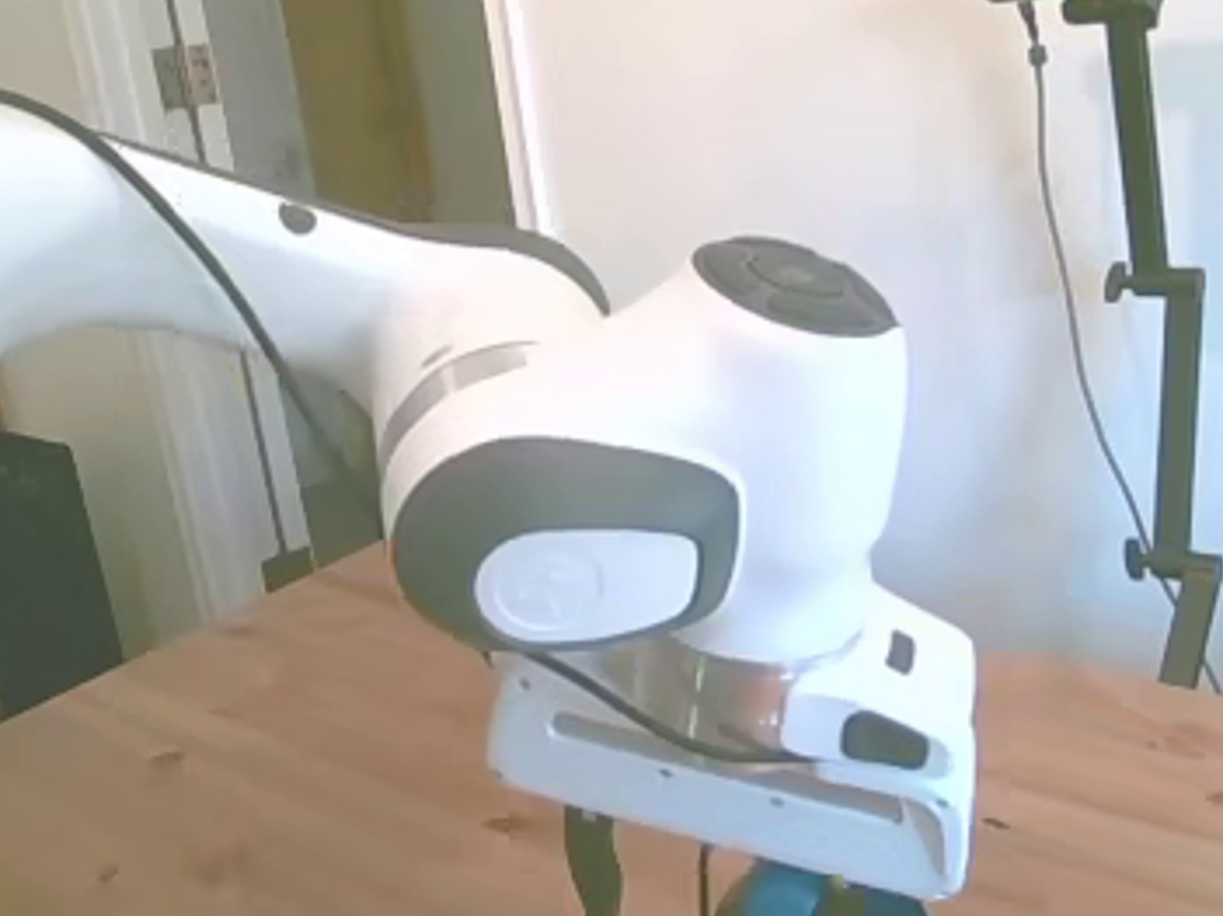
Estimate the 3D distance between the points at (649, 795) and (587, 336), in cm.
21.6
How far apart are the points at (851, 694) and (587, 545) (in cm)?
12.7
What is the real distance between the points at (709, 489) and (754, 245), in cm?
8.6
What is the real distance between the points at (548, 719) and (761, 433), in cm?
18.6
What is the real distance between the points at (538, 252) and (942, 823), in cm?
26.2
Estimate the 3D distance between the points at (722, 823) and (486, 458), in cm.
22.1
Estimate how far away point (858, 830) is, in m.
0.53
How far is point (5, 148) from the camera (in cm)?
38.5
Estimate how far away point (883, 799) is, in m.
0.52
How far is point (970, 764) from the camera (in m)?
0.51
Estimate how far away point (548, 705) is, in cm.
54.6
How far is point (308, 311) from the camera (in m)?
0.50
